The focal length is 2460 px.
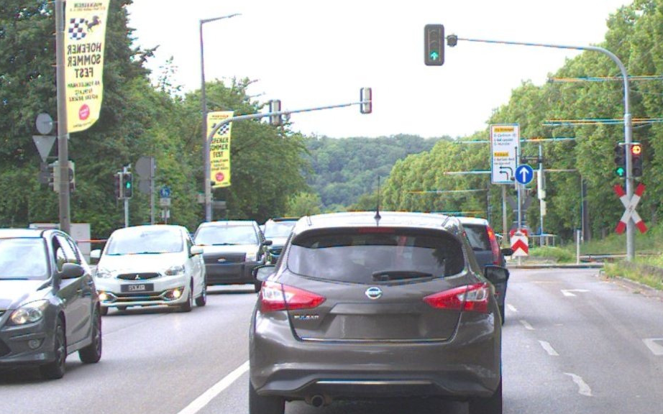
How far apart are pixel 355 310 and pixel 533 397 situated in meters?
4.13

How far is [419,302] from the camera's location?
53.5 feet

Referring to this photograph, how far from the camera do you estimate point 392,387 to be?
53.1 ft

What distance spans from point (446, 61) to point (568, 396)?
41315 mm

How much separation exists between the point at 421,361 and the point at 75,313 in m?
8.71

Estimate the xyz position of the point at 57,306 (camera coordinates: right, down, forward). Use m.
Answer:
(-2.68, 0.97, 24.23)

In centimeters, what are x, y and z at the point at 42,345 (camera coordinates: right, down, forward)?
(-281, 133, 2400)

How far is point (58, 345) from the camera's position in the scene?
950 inches

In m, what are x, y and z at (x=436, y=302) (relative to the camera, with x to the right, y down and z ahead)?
(0.69, 0.63, 16.28)

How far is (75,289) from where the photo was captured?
2466cm

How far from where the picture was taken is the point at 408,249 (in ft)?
54.8

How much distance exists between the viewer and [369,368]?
53.1 ft

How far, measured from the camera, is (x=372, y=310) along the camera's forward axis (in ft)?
53.5

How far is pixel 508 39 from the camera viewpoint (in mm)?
61588

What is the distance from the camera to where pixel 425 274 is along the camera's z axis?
54.0 feet
